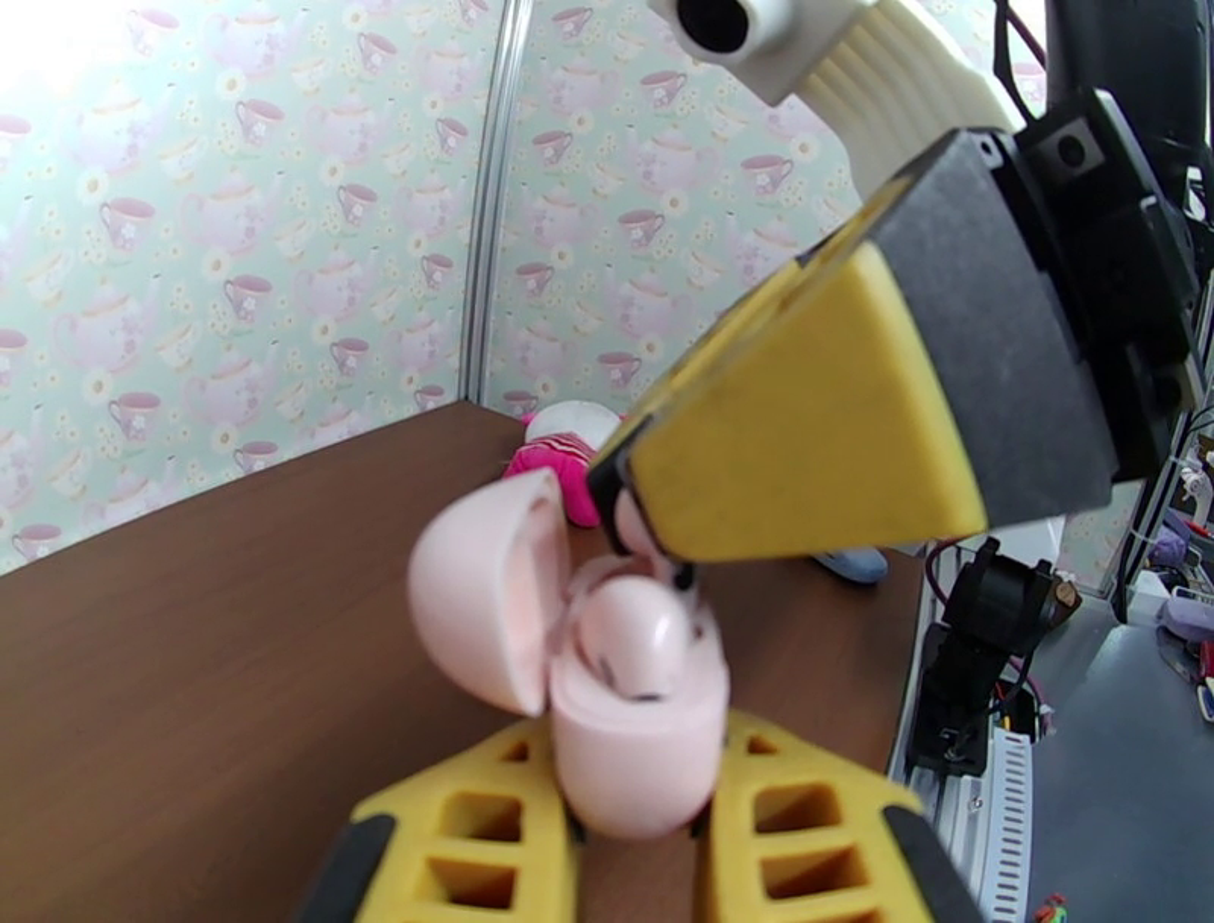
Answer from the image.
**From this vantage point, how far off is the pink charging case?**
0.063 m

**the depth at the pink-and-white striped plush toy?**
0.740 m

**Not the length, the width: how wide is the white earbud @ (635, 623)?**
0.013 m

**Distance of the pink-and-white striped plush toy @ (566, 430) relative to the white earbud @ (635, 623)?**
0.679 m

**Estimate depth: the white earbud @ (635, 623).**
0.065 m

